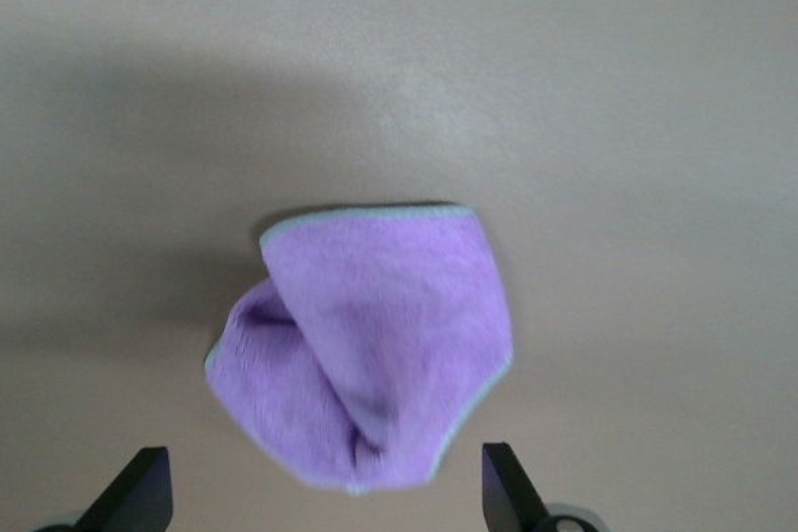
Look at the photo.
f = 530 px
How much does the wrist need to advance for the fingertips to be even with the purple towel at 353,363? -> Counting only the direction the gripper points, the purple towel at 353,363 is ahead of the jaw tips by 5.9 centimeters.
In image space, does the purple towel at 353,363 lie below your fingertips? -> No.
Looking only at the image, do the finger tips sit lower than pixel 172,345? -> Yes.
